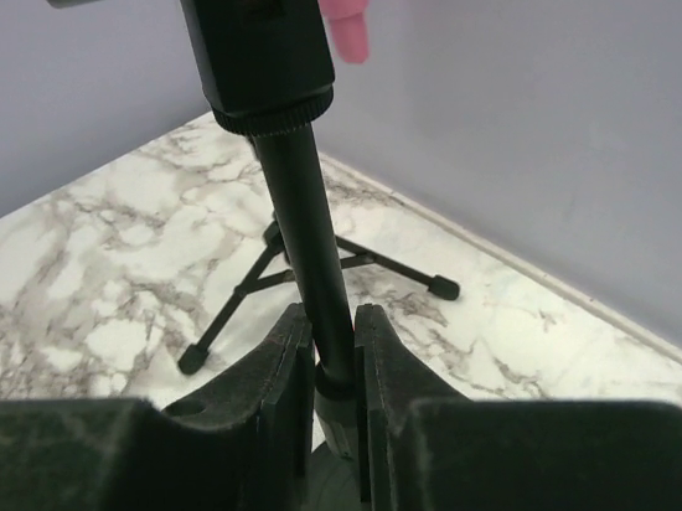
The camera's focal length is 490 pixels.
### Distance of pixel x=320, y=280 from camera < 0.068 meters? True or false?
false

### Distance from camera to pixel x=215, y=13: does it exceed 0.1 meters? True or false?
false

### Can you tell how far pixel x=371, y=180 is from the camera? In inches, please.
18.5 inches

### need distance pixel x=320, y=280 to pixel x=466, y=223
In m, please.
0.309 meters

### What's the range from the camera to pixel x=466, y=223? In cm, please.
40.1 centimeters

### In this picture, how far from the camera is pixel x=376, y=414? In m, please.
0.071 meters

